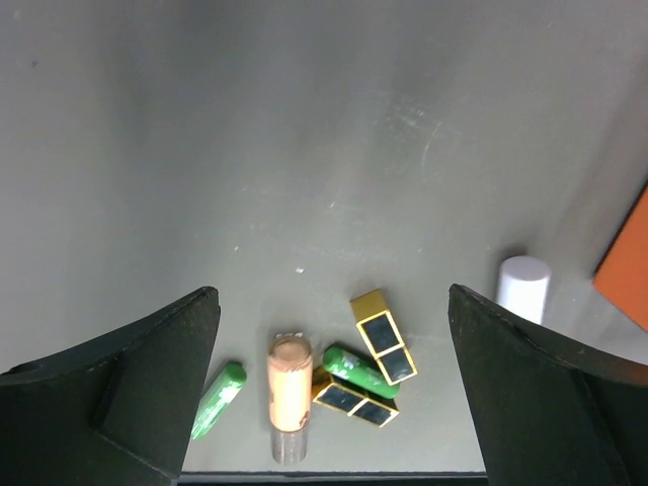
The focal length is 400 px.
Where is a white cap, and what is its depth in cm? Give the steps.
Pixel: (524, 275)
Edge pixels: (499, 283), (546, 292)
Size in the image = sqrt((546 - 499)**2 + (292 - 283)**2) = 48 px
True size ~ 3.1 cm
Distance = focal length * true size / size in the image = 400 * 3.1 / 48 = 25.8 cm
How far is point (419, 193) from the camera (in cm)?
24.4
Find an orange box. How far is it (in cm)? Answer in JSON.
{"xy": [622, 275], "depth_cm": 28.5}
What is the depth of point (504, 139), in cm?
23.5
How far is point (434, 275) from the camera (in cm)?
28.0
